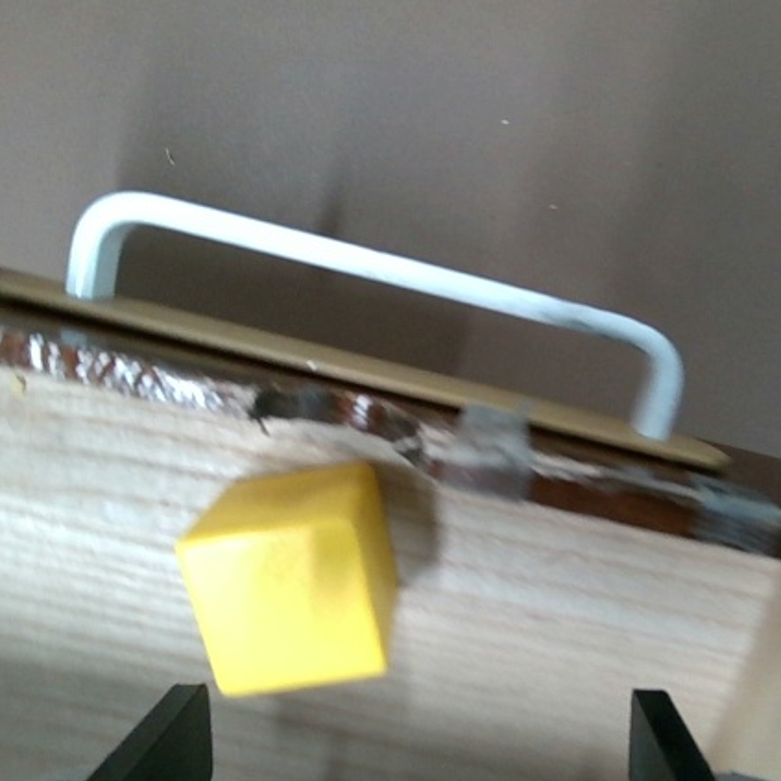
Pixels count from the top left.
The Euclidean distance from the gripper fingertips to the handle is 14.6 centimetres.
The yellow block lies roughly 5.6 centimetres from the fingertips.
